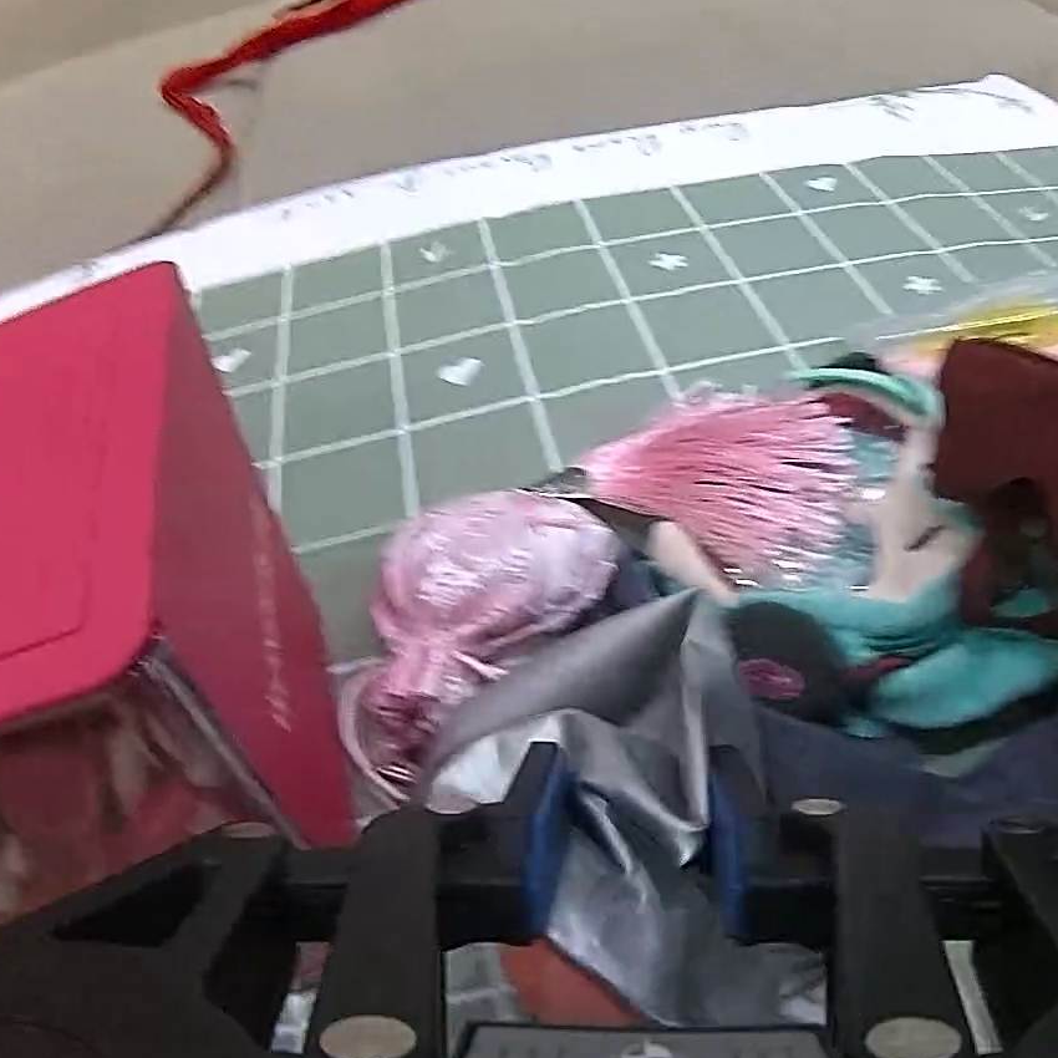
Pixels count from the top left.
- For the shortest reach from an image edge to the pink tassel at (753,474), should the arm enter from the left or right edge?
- right
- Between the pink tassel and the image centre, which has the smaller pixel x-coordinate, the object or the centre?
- the centre
